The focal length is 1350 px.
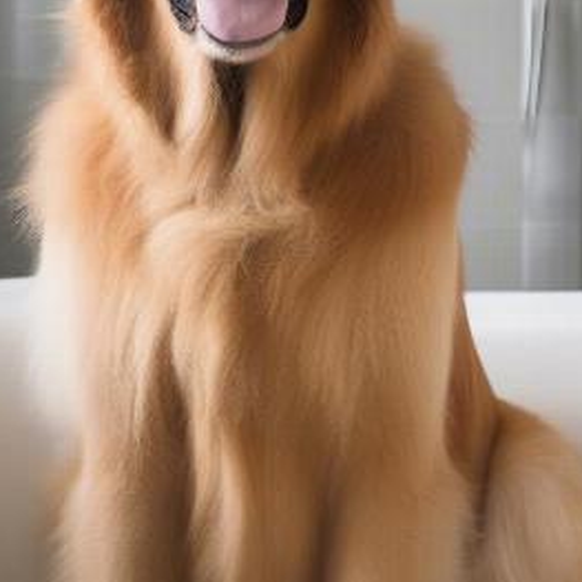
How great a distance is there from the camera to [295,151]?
1101mm

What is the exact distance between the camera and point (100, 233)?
3.68 feet

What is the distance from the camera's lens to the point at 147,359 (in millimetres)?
1081

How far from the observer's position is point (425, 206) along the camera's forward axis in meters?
1.08

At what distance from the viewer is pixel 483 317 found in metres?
1.84

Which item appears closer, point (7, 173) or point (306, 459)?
point (306, 459)

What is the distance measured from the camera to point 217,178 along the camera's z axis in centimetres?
111

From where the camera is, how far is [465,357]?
4.39ft

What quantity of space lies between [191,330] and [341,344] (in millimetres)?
119

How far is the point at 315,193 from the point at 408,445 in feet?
0.70

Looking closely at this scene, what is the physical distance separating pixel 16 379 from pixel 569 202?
4.24 ft

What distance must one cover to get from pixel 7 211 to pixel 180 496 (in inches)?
60.9

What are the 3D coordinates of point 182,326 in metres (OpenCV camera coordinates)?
(-0.09, 0.03, 1.07)

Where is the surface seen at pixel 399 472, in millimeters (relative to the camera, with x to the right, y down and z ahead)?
(85, 142, 1077)

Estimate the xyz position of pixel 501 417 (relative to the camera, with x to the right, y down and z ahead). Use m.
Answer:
(0.22, 0.13, 1.45)

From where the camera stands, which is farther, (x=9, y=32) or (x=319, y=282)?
(x=9, y=32)

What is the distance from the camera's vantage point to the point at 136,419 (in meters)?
1.10

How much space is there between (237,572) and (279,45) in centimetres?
43

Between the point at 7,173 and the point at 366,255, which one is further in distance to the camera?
the point at 7,173

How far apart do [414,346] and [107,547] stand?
12.0 inches

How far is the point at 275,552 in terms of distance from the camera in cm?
109
